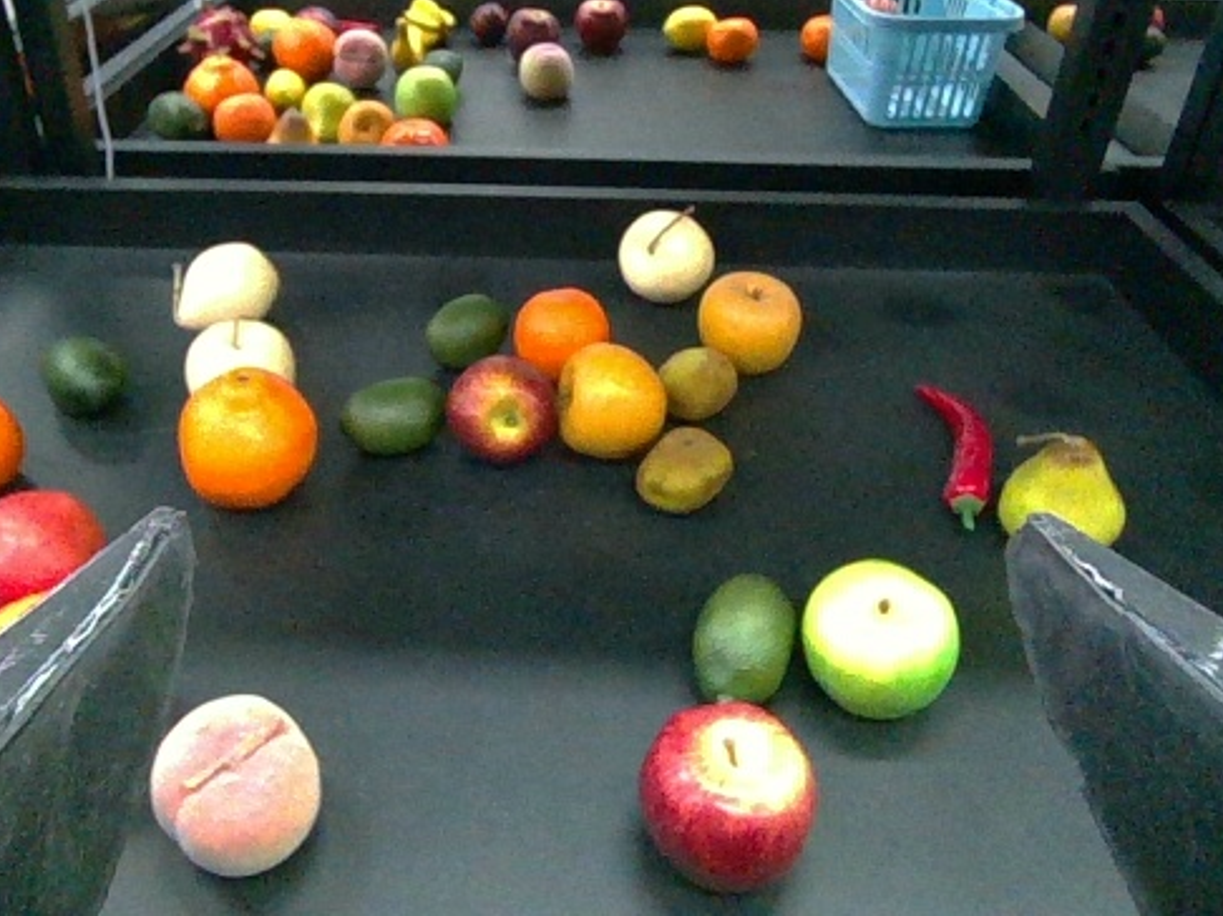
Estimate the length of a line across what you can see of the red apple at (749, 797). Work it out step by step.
Real size ≈ 8.1 cm
Opposite edges: (640, 797), (814, 797)
Size in the image = 814 - 640 = 174 px
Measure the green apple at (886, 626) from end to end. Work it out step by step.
Real size ≈ 8.5 cm
Opposite edges: (837, 701), (920, 577)
Size in the image = √((920 - 837)² + (701 - 577)²) = 149 px
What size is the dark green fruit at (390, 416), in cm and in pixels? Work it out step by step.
Real size ≈ 7.6 cm
Opposite edges: (340, 416), (441, 416)
Size in the image = 441 - 340 = 101 px
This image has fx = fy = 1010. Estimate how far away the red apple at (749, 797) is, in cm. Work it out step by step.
Depth = focal length · real size / size in the image = 1010 · 8.1 / 174 = 47.0 cm
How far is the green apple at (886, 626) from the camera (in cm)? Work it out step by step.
Depth = focal length · real size / size in the image = 1010 · 8.5 / 149 = 57.6 cm
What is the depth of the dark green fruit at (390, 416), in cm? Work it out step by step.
Depth = focal length · real size / size in the image = 1010 · 7.6 / 101 = 76.0 cm
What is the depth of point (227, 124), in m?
1.364
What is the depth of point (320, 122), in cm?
137.4
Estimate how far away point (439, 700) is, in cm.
57.3
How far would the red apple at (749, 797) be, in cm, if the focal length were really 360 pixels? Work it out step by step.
Depth = focal length · real size / size in the image = 360 · 8.1 / 174 = 16.8 cm
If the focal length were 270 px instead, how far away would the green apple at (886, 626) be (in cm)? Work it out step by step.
Depth = focal length · real size / size in the image = 270 · 8.5 / 149 = 15.4 cm
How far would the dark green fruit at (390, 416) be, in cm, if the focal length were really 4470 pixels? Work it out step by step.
Depth = focal length · real size / size in the image = 4470 · 7.6 / 101 = 336.4 cm
